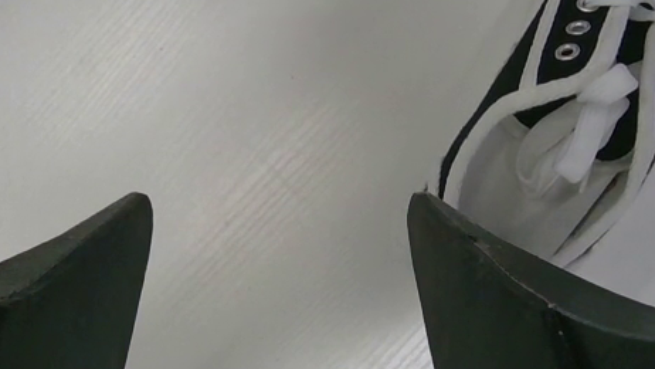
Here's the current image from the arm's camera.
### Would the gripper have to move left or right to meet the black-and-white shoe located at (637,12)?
right

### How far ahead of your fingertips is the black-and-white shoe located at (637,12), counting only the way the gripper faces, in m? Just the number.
0.099

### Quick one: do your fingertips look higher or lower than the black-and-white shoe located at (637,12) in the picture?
lower

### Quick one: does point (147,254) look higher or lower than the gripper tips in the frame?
lower

